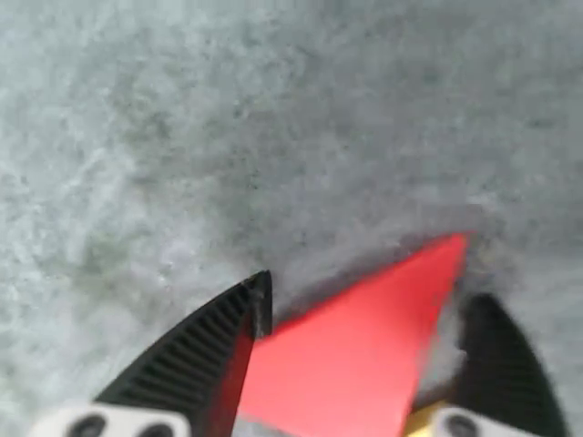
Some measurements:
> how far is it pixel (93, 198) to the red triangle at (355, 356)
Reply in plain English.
roughly 0.086 m
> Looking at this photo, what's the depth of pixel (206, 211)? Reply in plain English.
Estimated at 0.115 m.
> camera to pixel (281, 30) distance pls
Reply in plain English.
Roughly 0.098 m.
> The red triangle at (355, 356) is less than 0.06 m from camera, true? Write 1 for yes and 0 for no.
0
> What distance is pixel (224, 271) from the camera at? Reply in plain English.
It's roughly 0.119 m from the lens.
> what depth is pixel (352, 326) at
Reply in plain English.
Looks like 0.110 m.
